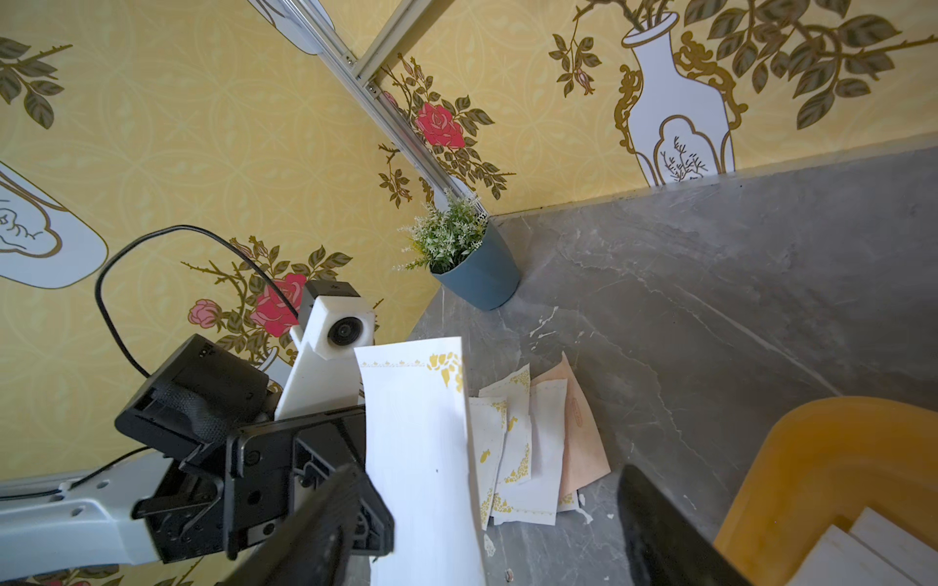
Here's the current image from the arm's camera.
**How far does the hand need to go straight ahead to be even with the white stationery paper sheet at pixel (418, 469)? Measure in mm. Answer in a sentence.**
Along the tool axis, the white stationery paper sheet at pixel (418, 469) sits beyond the tool tip by 38 mm.

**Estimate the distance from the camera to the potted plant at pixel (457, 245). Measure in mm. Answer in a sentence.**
From the lens, the potted plant at pixel (457, 245) is about 518 mm away.

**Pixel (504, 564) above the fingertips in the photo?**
No.

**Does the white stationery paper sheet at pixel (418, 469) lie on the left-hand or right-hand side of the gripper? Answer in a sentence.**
Relative to the gripper, the white stationery paper sheet at pixel (418, 469) is on the left.

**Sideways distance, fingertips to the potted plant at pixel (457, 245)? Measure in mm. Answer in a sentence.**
Relative to the jaws, the side-to-side position of the potted plant at pixel (457, 245) is 38 mm left.

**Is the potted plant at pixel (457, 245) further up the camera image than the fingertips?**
Yes.

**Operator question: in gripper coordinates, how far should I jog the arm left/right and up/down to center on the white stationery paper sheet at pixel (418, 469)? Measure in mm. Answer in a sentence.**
The in-plane displacement from the gripper axis to the white stationery paper sheet at pixel (418, 469) amounts to 29 mm left and 45 mm down.

